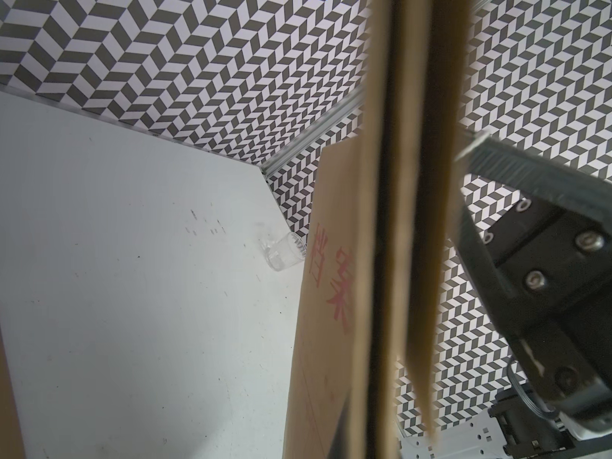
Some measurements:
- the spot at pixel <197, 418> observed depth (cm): 36.5
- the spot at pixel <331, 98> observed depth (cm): 71.1
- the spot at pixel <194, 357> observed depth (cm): 40.5
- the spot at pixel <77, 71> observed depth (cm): 44.0
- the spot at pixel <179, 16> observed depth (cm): 42.3
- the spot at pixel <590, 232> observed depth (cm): 7.5
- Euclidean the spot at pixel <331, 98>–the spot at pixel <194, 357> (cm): 64.0
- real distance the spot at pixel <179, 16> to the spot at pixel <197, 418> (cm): 52.8
